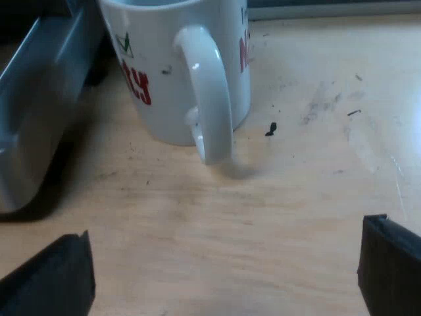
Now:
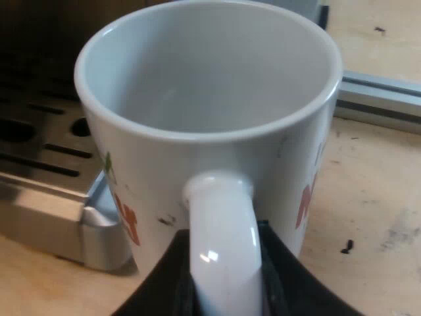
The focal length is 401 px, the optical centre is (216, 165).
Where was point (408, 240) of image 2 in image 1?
[329, 107]
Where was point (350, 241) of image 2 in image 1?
[273, 124]
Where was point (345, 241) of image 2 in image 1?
[268, 125]
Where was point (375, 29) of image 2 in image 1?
out of view
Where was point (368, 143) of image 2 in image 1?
[278, 36]
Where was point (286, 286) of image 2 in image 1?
on the gripper
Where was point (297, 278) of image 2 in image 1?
on the gripper
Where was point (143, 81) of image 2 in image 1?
out of view
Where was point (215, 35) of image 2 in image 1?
out of view
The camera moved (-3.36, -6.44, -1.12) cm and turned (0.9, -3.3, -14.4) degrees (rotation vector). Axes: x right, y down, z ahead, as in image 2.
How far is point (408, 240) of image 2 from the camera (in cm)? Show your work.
Same point in image 1: (329, 107)
Lens distortion: small
Corrected for the turn = (329, 107) rotated by (-0.9, 3.3, 14.4) degrees = (364, 146)
Disparity in y = 146 - 240 = -94 px
Pixels from centre = 146 - 165 = -19 px
Depth = (focal length * move down - pixels from centre * move ahead) / disparity = (401 * (-6.44) - (-19) * (-1.12)) / (-94) = (-2582.44 - 21.28) / (-94) = -2603.72 / (-94) = 27.7 cm
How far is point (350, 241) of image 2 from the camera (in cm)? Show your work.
Same point in image 1: (273, 124)
Lens distortion: small
Corrected for the turn = (273, 124) rotated by (-0.9, 3.3, 14.4) degrees = (304, 148)
Disparity in y = 148 - 241 = -93 px
Pixels from centre = 148 - 165 = -17 px
Depth = (focal length * move down - pixels from centre * move ahead) / disparity = (401 * (-6.44) - (-17) * (-1.12)) / (-93) = (-2582.44 - 19.04) / (-93) = -2601.48 / (-93) = 28.0 cm
